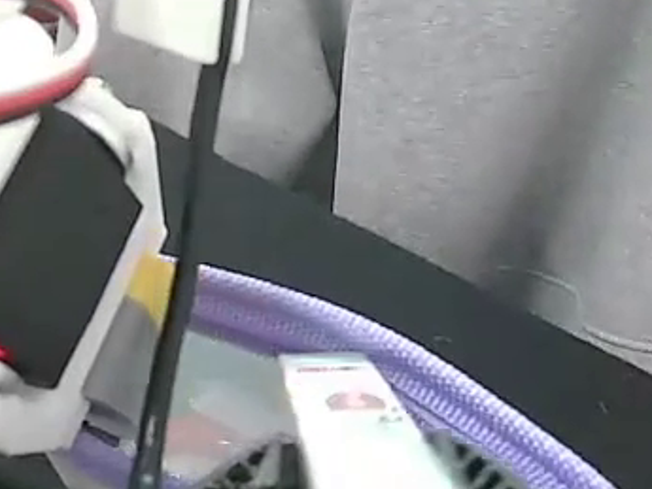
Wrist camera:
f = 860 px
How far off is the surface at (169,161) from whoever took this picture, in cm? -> 50.1
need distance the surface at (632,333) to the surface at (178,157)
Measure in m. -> 0.312
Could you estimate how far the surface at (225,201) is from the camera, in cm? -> 47.1
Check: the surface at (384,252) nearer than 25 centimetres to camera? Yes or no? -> no
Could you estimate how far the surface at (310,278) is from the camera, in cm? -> 43.5
